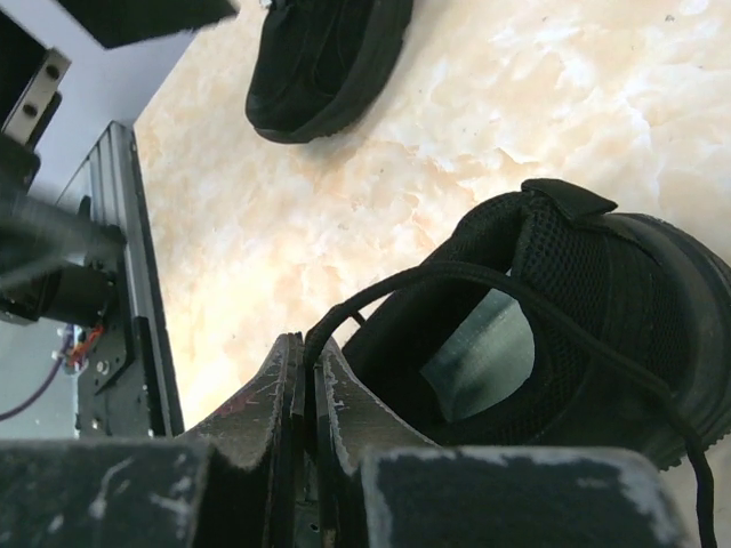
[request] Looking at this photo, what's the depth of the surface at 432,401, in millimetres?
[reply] About 201 millimetres.
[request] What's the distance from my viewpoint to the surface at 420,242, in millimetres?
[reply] About 293 millimetres.
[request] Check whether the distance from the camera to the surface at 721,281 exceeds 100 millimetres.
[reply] Yes.
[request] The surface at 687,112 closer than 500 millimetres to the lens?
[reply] Yes.
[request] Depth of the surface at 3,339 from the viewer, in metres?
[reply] About 0.711 metres.
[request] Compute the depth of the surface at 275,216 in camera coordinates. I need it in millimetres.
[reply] About 386 millimetres.
